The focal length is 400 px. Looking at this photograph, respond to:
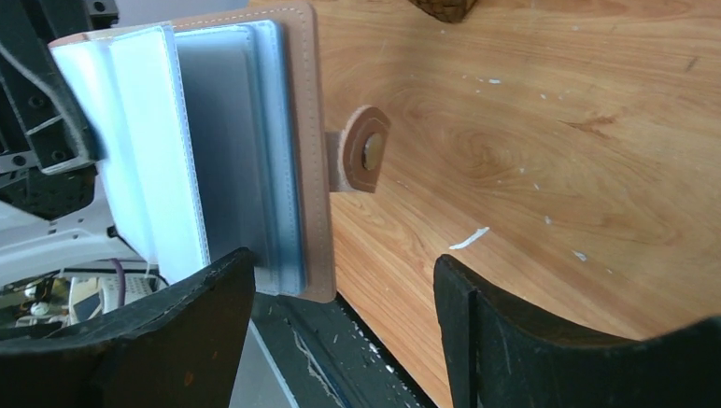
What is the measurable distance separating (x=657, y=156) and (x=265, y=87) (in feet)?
0.607

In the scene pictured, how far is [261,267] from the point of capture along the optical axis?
0.469 ft

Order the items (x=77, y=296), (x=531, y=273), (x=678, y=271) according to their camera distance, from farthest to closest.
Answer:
(x=77, y=296), (x=531, y=273), (x=678, y=271)

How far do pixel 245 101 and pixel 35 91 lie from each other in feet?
0.516

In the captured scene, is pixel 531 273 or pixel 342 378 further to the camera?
pixel 342 378

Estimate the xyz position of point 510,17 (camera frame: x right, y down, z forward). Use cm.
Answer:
(9.9, -12.3, 26.4)

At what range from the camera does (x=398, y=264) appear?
314 mm

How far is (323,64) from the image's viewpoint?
1.434 ft

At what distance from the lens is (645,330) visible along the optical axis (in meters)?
0.186

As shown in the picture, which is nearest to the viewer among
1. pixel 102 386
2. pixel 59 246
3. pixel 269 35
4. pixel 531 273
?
pixel 102 386

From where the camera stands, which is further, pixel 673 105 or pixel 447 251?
pixel 447 251

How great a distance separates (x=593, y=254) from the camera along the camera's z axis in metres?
0.208

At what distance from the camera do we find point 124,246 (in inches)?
17.21

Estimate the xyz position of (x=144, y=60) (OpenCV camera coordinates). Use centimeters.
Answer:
(-6.5, -4.4, 12.1)

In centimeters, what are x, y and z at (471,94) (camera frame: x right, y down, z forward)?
(7.7, -7.6, 28.1)

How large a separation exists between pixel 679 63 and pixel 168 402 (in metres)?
0.244

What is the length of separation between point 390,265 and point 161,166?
0.713 feet

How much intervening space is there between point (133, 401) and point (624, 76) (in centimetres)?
24.6

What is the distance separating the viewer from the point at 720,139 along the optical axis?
17.4cm

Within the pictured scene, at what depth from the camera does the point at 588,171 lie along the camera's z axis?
0.703 ft

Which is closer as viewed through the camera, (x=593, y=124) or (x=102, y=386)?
(x=102, y=386)

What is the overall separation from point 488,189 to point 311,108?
0.555 ft

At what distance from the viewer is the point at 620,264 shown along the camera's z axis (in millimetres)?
197
